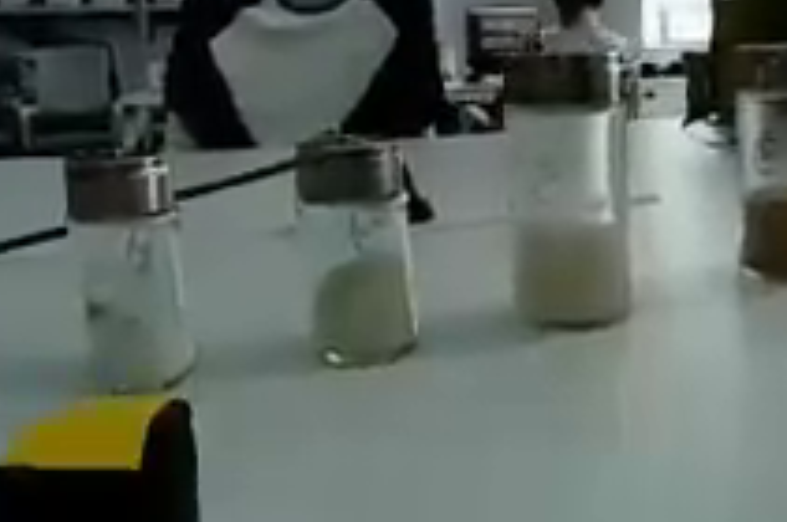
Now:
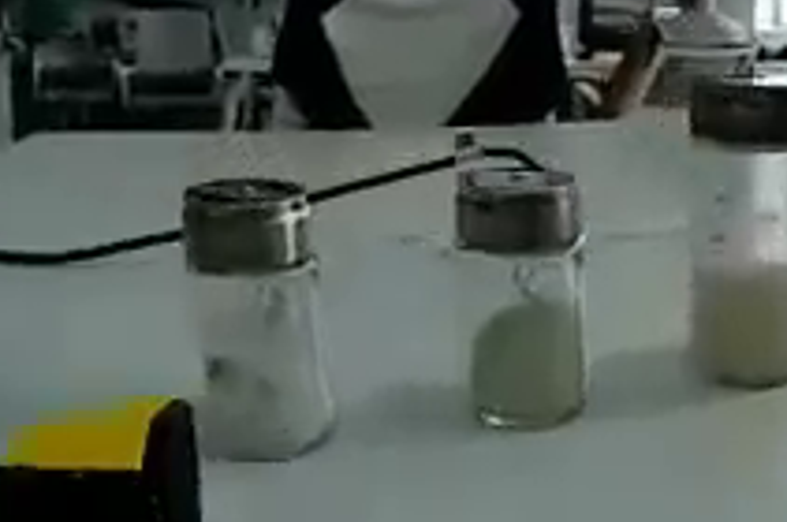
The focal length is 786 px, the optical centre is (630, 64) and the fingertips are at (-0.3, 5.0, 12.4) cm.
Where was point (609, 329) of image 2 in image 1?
[443, 285]
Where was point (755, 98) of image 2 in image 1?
[556, 64]
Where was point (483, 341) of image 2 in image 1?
[324, 290]
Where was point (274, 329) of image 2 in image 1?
[142, 278]
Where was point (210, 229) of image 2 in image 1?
[80, 182]
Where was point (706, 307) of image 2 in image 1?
[527, 258]
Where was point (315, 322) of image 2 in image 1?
[175, 268]
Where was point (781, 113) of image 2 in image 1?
[578, 76]
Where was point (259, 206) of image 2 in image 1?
[127, 160]
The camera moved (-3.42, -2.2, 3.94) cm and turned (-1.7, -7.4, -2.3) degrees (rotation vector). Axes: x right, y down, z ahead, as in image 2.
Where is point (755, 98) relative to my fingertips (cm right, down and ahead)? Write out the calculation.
In image 1: (556, 64)
Lens distortion: small
With the camera's turn undone = (556, 64) rotated by (1.7, 7.4, 2.3) degrees = (658, 40)
Disparity in x = 658 − 755 = -97 px
Pixels from centre = 658 − 630 = 28 px
Depth = (focal length × move right − pixels from centre × move ahead) / disparity = (786 × (-3.42) − 28 × 3.94) / (-97) = (-2688.12 − 110.32) / (-97) = -2798.44 / (-97) = 28.8 cm
Right of the camera = (x − centre x) × depth / focal length = (755 − 630) × 28.8 / 786 = 4.6 cm
Down from the camera = (y − centre y) × depth / focal length = (98 − 64) × 28.8 / 786 = 1.2 cm
From the fingertips = (right, down, depth) − fingertips = (4.6, 1.2, 28.8) − (-0.3, 5.0, 12.4) = (4.9, -3.8, 16.4) cm
Is that point where the fingertips would close? no
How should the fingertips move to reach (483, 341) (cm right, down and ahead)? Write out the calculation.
In image 1: (324, 290)
Lens distortion: large, but it has little effect on this depth
With the camera's turn undone = (324, 290) rotated by (1.7, 7.4, 2.3) degrees = (430, 246)
Disparity in y = 246 − 341 = -95 px
Pixels from centre = 246 − 64 = 182 px
Depth = (focal length × move down − pixels from centre × move ahead) / disparity = (786 × (-2.2) − 182 × 3.94) / (-95) = (-1729.2 − 717.08) / (-95) = -2446.28 / (-95) = 25.8 cm
Right of the camera ≈ -5.1 cm
Down from the camera ≈ 9.6 cm
From the fingertips = (right, down, depth) − fingertips = (-5.1, 9.6, 25.8) − (-0.3, 5.0, 12.4) = (-4.8, 4.6, 13.4) cm
Is that point where the fingertips would close? no
